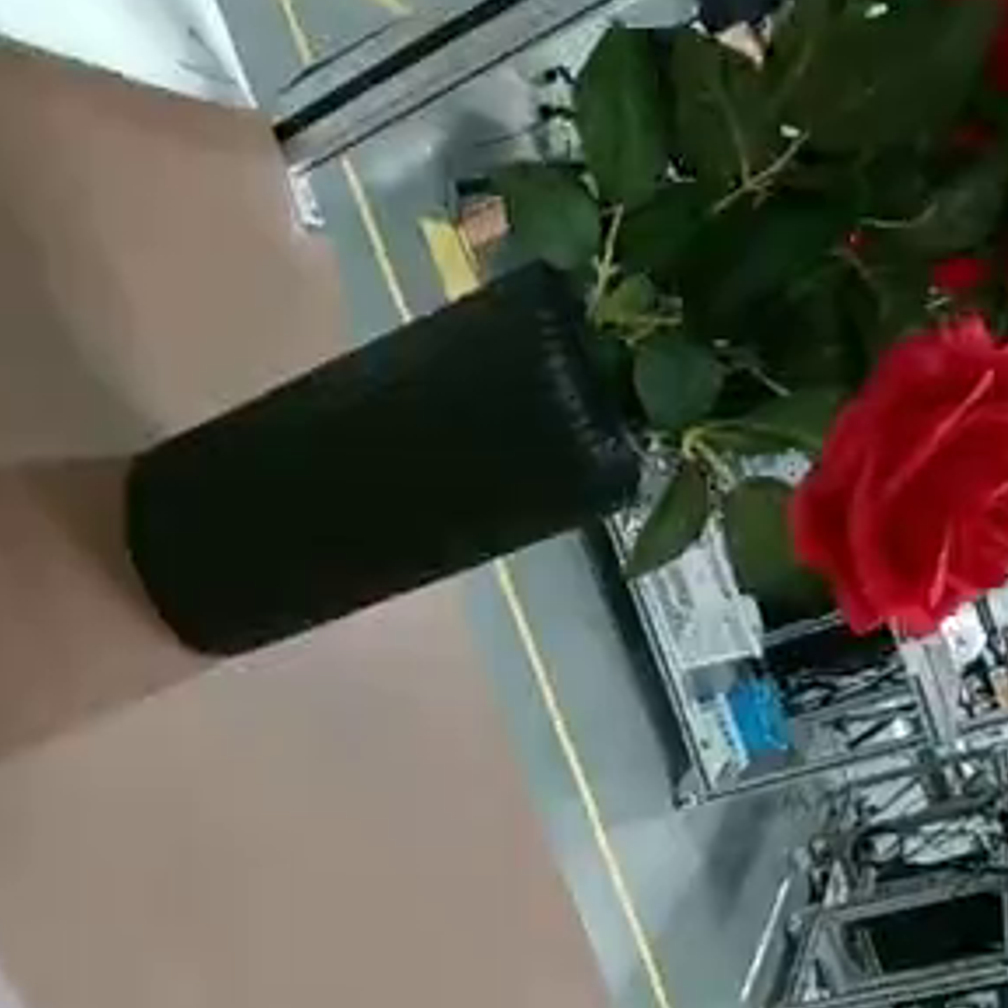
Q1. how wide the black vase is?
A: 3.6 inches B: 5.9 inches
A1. A

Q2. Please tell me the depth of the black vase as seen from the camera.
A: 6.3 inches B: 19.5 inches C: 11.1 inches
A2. B

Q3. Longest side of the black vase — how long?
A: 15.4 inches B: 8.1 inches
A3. B

